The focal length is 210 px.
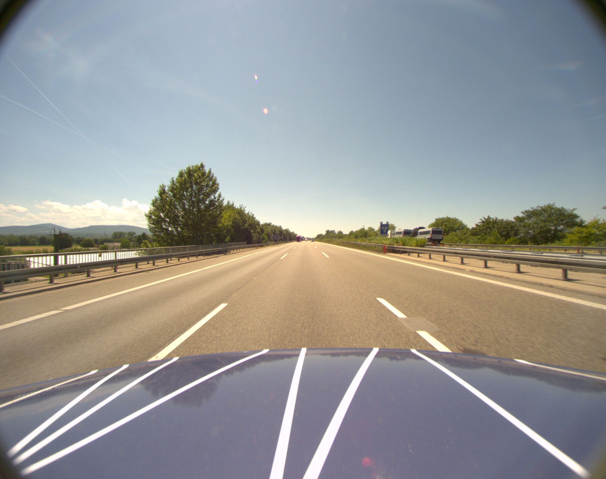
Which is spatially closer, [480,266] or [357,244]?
[480,266]

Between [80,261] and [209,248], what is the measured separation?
43.2 ft

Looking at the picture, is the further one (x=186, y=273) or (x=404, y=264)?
(x=404, y=264)

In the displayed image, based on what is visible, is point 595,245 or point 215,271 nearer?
point 215,271

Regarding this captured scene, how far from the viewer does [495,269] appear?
29.0ft

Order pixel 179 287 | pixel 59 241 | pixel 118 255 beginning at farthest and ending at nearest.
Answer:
pixel 59 241 → pixel 118 255 → pixel 179 287

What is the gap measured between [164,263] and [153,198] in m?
12.7

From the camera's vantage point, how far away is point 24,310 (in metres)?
5.62

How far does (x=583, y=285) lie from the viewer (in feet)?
19.6

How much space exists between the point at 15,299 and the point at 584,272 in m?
15.9

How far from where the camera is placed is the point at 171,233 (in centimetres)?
2194

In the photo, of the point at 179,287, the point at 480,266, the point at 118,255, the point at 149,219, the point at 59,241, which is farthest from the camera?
the point at 59,241

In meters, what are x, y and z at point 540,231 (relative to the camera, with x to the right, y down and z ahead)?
(33.74, -1.41, 30.35)

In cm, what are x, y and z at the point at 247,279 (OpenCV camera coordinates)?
(-242, 161, 901)

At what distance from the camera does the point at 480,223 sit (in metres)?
39.4

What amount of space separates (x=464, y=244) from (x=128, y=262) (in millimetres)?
43442

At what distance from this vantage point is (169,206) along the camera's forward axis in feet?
75.0

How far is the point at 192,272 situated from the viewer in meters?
11.5

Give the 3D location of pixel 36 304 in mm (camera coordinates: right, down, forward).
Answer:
(-7744, 1804, 6151)

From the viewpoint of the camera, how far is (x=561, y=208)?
29.8 m

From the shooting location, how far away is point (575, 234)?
2538cm

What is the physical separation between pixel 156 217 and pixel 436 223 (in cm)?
5913

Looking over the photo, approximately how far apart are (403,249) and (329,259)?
5.46m
